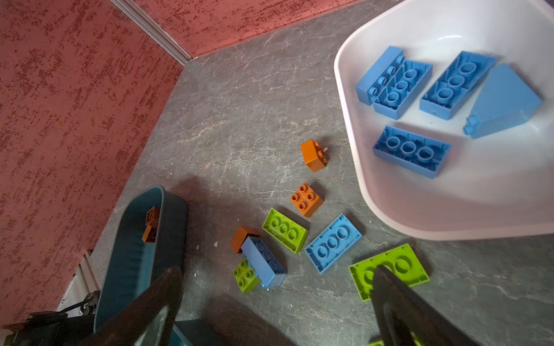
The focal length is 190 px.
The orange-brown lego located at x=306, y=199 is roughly 0.04 m across.
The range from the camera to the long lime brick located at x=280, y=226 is 0.27 m.
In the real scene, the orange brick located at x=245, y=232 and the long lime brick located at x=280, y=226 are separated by 0.05 m, point to point.
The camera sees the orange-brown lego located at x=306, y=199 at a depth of 0.26 m.
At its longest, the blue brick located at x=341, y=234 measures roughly 0.06 m.
